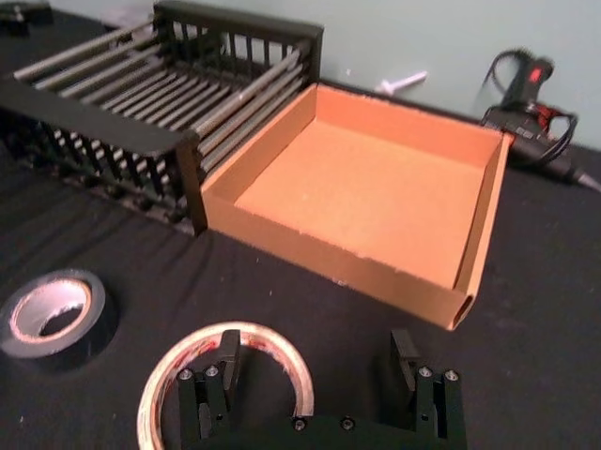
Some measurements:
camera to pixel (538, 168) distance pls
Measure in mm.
350
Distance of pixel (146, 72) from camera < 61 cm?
yep
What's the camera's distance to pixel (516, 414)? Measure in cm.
20.6
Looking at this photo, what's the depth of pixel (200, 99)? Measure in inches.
16.9
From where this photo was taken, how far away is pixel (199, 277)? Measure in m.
0.268
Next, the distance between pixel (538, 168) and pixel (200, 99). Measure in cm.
36.5
